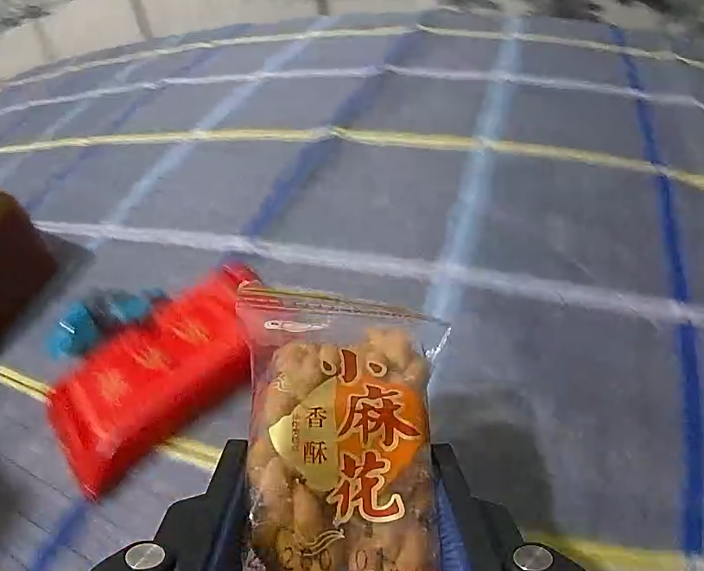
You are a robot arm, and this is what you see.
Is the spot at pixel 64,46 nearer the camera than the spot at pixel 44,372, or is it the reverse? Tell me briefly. Going with the spot at pixel 44,372.
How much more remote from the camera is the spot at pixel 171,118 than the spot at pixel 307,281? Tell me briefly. Around 16.7 cm, I think.
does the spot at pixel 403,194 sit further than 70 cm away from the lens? no
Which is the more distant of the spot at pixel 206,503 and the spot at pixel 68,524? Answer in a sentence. The spot at pixel 68,524 is more distant.
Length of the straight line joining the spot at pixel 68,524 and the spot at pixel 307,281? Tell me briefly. approx 14.3 cm
